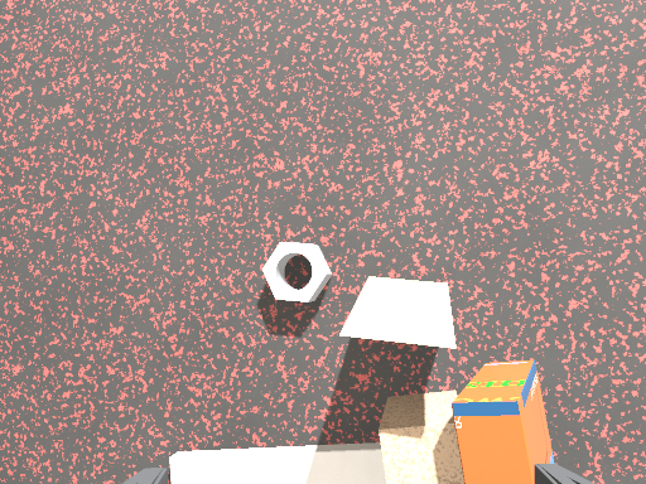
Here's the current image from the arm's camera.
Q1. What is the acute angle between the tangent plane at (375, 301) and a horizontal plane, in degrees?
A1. 76

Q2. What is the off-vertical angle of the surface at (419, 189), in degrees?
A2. 90

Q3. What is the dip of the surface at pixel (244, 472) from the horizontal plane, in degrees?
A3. 0

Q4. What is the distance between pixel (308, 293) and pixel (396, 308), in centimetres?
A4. 6.0

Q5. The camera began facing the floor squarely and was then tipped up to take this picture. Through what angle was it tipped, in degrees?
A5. 12

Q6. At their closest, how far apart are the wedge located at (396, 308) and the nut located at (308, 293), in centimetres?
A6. 2.1

